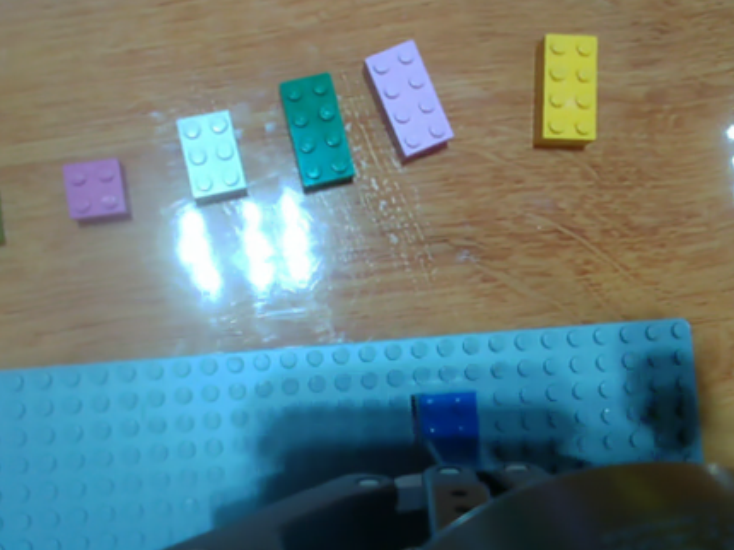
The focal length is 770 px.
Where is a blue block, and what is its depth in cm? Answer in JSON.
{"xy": [444, 417], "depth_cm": 22.1}
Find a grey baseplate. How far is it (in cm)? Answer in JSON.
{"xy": [108, 448], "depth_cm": 22.6}
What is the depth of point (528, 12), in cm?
24.6
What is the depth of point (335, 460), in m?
0.230
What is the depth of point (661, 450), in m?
0.236
